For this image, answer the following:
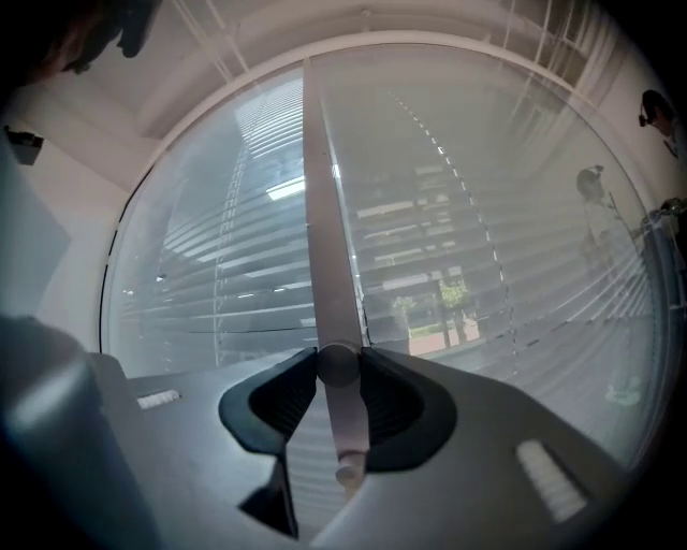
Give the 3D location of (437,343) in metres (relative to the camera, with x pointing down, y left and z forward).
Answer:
(0.064, -0.084, 0.121)

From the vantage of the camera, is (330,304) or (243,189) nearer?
(330,304)

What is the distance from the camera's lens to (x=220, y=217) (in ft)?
0.71

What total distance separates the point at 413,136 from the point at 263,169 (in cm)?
23.0

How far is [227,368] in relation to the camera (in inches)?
6.10

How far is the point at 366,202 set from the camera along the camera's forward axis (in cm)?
16.9

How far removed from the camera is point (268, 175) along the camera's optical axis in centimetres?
21.2

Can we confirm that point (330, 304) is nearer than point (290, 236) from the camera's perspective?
Yes

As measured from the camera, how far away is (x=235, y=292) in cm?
17.3

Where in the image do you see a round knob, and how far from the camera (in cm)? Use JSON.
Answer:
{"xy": [337, 364], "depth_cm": 10.0}

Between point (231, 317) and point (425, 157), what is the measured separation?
31.0cm

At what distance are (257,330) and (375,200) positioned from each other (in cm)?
19.0

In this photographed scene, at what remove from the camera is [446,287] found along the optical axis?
0.431ft

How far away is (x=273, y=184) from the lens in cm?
20.6

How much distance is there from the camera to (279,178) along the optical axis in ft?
0.68

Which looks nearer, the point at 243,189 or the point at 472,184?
the point at 472,184

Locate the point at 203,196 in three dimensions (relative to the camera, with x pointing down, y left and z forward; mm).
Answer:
(-147, 277, 255)

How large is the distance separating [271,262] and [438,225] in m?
0.18
